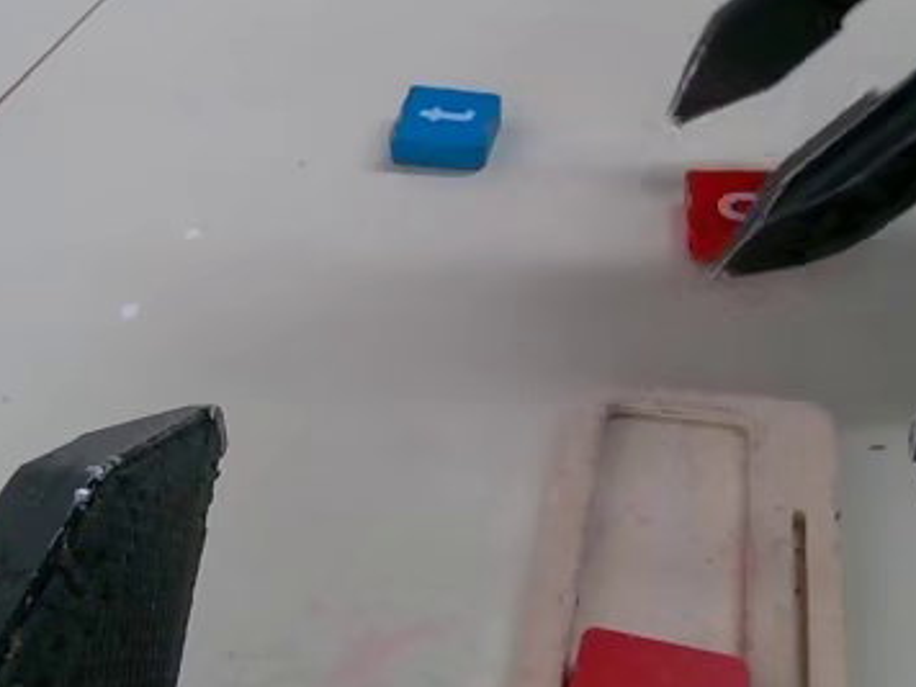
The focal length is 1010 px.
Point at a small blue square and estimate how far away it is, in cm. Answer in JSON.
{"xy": [443, 124], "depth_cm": 30.8}
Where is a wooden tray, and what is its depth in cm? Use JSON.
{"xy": [690, 505], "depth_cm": 21.7}
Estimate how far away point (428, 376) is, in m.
0.246
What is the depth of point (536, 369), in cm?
24.7
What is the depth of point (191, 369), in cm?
25.1
